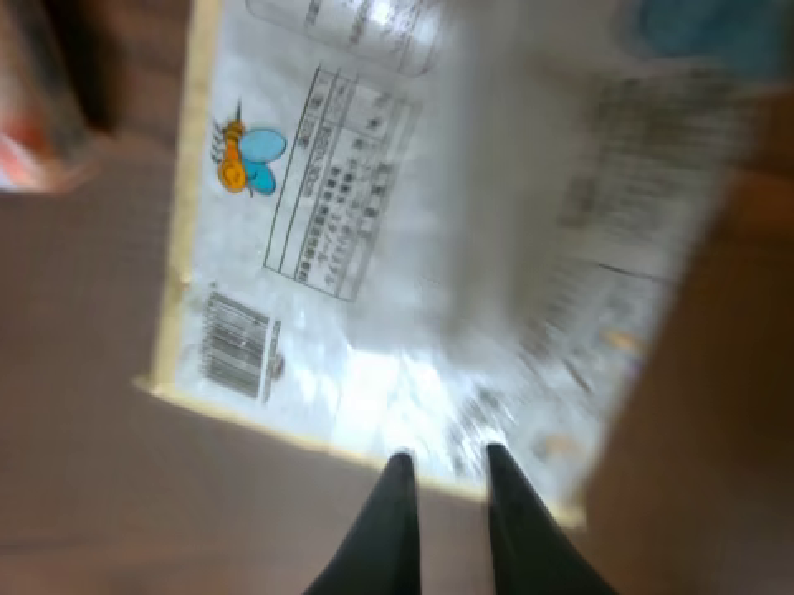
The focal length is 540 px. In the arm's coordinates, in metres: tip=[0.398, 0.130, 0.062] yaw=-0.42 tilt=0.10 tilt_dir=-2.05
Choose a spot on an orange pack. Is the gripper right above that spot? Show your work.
Orange pack: at (0, 134)
Spot straight below the gripper: (438, 285)
Offset right in the image ≈ -0.087 m
Offset up in the image ≈ 0.052 m
Image right, in the arm's axes = (cos(yaw), sin(yaw)) = (cos(-0.42), sin(-0.42)) = (0.913, -0.408)
Image up, in the arm's axes = (-sin(yaw), cos(yaw)) = (0.408, 0.913)
Move = offset right × image right + offset up × image up = -0.087 × (0.913, -0.408) + 0.052 × (0.408, 0.913) = (-0.058, 0.083) m
Target = tip + move = (0.398, 0.130) + (-0.058, 0.083) = (0.340, 0.213) m
Distance to move = √((-0.058)² + 0.083²) = 0.101 m
Lined up (within 0.02 m)? 0.101 ≥ 0.02, so no
